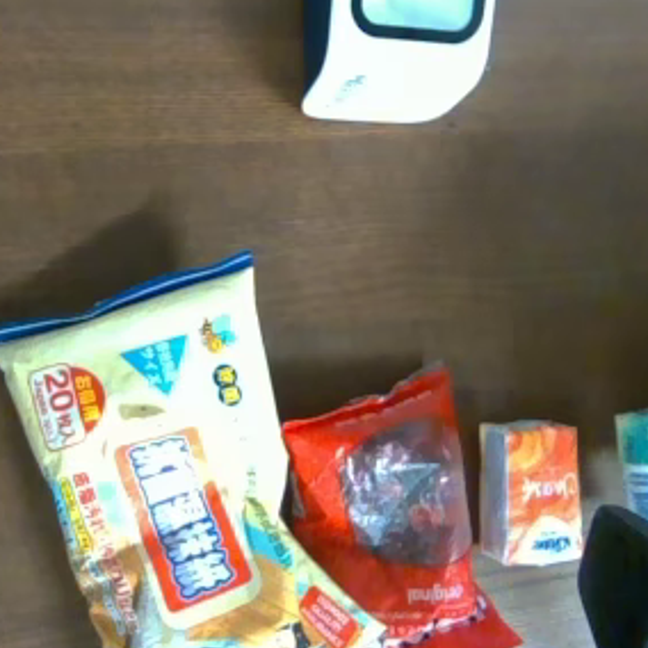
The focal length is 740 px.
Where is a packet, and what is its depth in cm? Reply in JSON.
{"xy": [138, 379], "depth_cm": 35.2}
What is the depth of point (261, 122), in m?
0.421
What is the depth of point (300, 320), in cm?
41.7
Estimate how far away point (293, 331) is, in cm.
41.5
